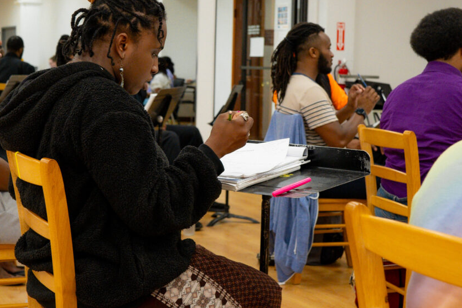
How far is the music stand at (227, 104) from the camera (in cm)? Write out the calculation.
Opposite edges: (240, 82), (212, 124)
Actual span: about 36.8 cm
Span in pixels = sqrt((240 - 212)^2 + (124 - 82)^2) = 50 px
Focal length: about 590 px
Depth = focal length * actual span / span in pixels = 590 * 36.8 / 50 = 434.2 cm
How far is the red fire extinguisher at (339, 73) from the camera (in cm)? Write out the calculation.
Opposite edges: (344, 62), (338, 84)
Actual span: about 27.7 cm
Span in pixels = sqrt((344 - 338)^2 + (84 - 62)^2) = 23 px
Depth = focal length * actual span / span in pixels = 590 * 27.7 / 23 = 710.6 cm
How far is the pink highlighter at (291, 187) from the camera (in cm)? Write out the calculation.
Opposite edges: (271, 195), (310, 178)
Actual span: about 10.4 cm
Span in pixels = sqrt((310 - 271)^2 + (195 - 178)^2) = 43 px
Depth = focal length * actual span / span in pixels = 590 * 10.4 / 43 = 142.7 cm
